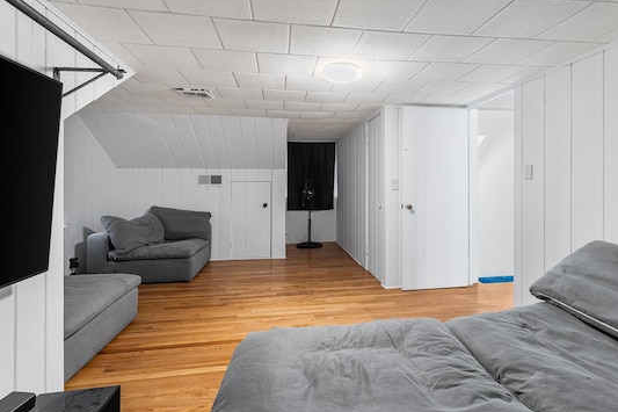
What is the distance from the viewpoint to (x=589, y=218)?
91.7 inches

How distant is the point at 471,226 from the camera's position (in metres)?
4.20

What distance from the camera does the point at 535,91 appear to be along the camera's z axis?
2842mm

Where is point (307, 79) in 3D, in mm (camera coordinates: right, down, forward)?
(2, -1197, 3074)

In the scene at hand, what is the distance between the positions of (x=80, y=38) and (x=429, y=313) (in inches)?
145

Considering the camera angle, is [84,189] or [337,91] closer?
[337,91]

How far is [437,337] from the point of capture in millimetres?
1311

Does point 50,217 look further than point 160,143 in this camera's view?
No

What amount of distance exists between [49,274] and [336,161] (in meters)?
5.99

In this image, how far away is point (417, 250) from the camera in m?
4.10

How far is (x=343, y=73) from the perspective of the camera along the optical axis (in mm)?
2686

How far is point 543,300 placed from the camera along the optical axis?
1.61 meters

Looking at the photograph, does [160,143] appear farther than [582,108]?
Yes

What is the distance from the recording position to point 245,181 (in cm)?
598

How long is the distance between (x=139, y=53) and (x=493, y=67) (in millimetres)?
2897

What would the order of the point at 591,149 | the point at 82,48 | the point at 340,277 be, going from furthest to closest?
the point at 340,277 > the point at 591,149 > the point at 82,48

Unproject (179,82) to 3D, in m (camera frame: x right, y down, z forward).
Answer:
(-1.28, -1.23, 3.35)

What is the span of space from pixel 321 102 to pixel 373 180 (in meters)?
1.42

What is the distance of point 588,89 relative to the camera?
2.32 m

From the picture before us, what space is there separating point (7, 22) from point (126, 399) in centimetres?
207

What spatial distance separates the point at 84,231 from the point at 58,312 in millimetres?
3273

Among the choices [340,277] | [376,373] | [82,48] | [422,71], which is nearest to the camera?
[376,373]

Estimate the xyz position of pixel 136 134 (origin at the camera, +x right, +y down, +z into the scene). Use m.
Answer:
(-2.60, -1.09, 5.14)
